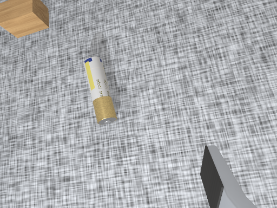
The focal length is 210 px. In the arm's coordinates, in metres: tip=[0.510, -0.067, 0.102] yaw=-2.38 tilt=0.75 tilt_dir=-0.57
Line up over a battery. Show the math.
Battery: at (99, 91)
Spot straight below the gripper: (140, 160)
Gap right in the picture ≈ -0.036 m
Gap up in the picture ≈ 0.061 m
Picture right, in the arm's axes = (cos(yaw), sin(yaw)) = (cos(-2.38), sin(-2.38)) = (-0.724, -0.690)
Picture up, in the arm's axes = (-sin(yaw), cos(yaw)) = (0.690, -0.724)
Move = gap right * picture right + gap up * picture up = -0.036 * (-0.724, -0.690) + 0.061 * (0.690, -0.724) = (0.068, -0.019) m
New position = tip + move = (0.510, -0.067) + (0.068, -0.019) = (0.578, -0.086) m
Length of the move = sqrt(0.068^2 + (-0.019)^2) = 0.071 m
Already lined up (within 0.02 m)? 0.071 >= 0.02, so no
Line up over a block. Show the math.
Block: at (23, 17)
Spot straight below the gripper: (140, 160)
Gap right in the picture ≈ -0.129 m
Gap up in the picture ≈ 0.148 m
Picture right, in the arm's axes = (cos(yaw), sin(yaw)) = (cos(-2.38), sin(-2.38)) = (-0.724, -0.690)
Picture up, in the arm's axes = (-sin(yaw), cos(yaw)) = (0.690, -0.724)
Move = gap right * picture right + gap up * picture up = -0.129 * (-0.724, -0.690) + 0.148 * (0.690, -0.724) = (0.196, -0.018) m
New position = tip + move = (0.510, -0.067) + (0.196, -0.018) = (0.706, -0.085) m
Length of the move = sqrt(0.196^2 + (-0.018)^2) = 0.197 m
Already lined up (within 0.02 m)? 0.197 >= 0.02, so no
